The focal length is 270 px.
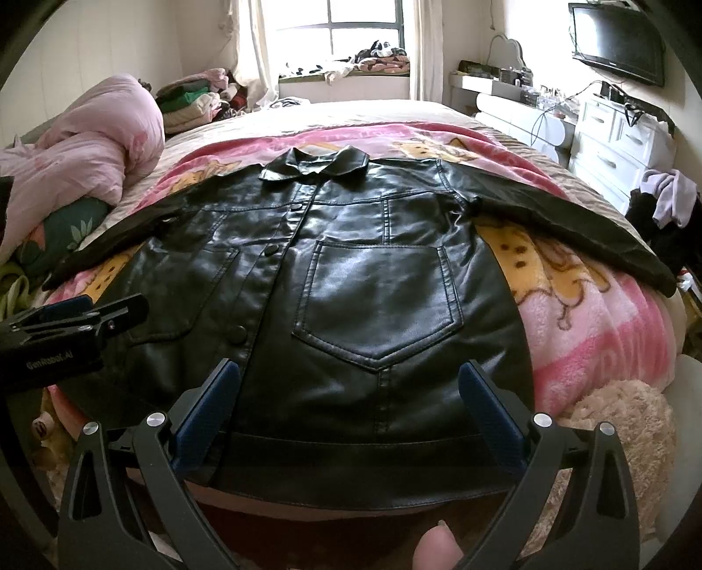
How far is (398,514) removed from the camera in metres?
0.113

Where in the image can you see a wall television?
(619,44)

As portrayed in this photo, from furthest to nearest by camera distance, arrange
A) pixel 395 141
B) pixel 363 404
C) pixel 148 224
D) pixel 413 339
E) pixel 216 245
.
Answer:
pixel 395 141 → pixel 148 224 → pixel 216 245 → pixel 413 339 → pixel 363 404

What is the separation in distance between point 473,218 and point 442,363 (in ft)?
0.703

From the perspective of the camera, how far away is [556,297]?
21.4 cm

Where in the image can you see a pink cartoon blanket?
[592, 307]

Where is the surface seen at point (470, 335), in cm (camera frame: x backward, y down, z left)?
(-17.7, 3.3, -8.7)

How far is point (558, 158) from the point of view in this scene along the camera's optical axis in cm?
105.7

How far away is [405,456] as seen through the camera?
13.2 centimetres

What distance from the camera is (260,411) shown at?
0.518ft

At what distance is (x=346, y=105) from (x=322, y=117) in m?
0.388

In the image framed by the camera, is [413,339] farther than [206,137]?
No

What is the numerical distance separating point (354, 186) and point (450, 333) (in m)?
0.301

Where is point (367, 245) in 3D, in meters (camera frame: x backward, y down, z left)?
(-0.284, -0.046, -0.021)

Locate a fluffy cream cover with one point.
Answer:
[642, 438]

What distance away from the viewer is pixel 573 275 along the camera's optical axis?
221 mm

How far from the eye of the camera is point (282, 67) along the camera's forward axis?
7.063 ft

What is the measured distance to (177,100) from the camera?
136.3 cm

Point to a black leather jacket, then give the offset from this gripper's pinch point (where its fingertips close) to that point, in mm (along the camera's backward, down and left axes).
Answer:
[377, 290], offset (-99, -35, -24)

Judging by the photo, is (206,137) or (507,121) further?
(507,121)

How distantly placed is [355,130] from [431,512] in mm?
856
